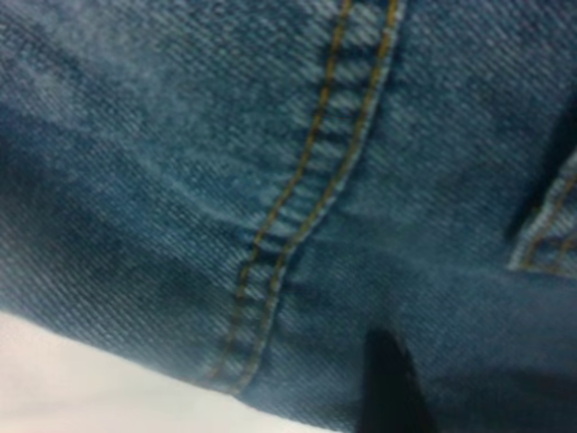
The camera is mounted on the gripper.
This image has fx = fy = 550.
pixel (390, 398) depth estimate (cm):
9.4
measured depth of pixel (411, 333) (cm):
11.9
pixel (545, 357) camera distance (cm):
12.2
pixel (576, 360) camera depth (cm):
11.9
pixel (407, 327) range from camera (cm):
12.0
sensor-to-pixel (403, 338) distance (cm):
11.9
true distance pixel (576, 360) to pixel (407, 327) (cm):
3.7
